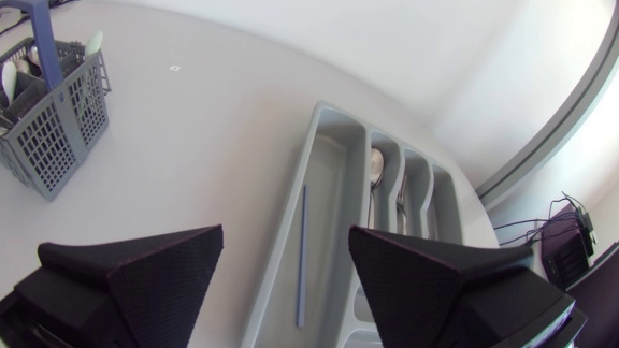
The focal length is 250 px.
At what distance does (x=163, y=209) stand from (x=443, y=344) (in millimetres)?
265

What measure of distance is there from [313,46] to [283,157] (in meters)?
0.389

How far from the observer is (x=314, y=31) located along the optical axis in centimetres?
54.4

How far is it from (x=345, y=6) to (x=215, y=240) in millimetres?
591

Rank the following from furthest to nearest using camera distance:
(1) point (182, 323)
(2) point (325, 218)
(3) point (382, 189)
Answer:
(3) point (382, 189) → (2) point (325, 218) → (1) point (182, 323)

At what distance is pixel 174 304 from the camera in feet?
0.207

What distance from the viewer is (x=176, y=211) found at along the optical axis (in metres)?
0.234

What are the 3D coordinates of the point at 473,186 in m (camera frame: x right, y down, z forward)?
(0.664, 0.053, 0.826)

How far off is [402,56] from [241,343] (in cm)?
66.1

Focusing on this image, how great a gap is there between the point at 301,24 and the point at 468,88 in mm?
495

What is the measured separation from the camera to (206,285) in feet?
0.296

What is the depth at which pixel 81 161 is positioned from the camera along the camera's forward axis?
7.75 inches

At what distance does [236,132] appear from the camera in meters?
0.335

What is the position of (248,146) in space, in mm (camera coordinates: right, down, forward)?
(-83, -38, 329)

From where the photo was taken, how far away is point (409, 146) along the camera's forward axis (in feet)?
1.258

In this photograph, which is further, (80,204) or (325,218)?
(325,218)

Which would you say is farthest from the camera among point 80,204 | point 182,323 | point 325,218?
point 325,218

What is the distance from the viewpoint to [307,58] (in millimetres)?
574

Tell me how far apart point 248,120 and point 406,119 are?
16.41 inches

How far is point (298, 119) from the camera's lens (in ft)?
1.331

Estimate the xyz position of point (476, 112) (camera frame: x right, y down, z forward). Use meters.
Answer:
(0.519, -0.184, 0.608)

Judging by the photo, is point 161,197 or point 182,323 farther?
point 161,197

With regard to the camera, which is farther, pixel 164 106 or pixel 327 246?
pixel 164 106
